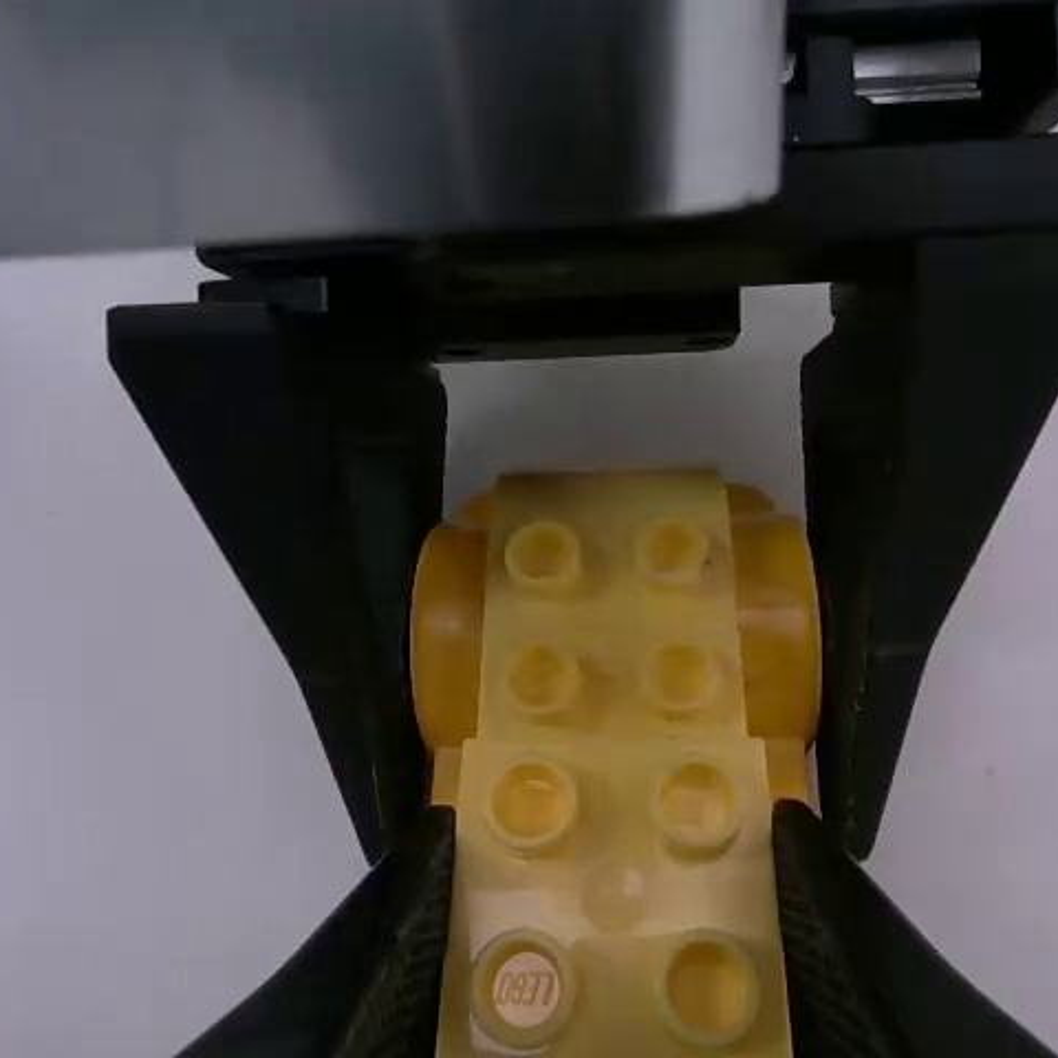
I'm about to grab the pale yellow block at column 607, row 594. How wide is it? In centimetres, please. 3 cm.
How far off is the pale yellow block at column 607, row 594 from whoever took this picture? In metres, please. 0.10 m.
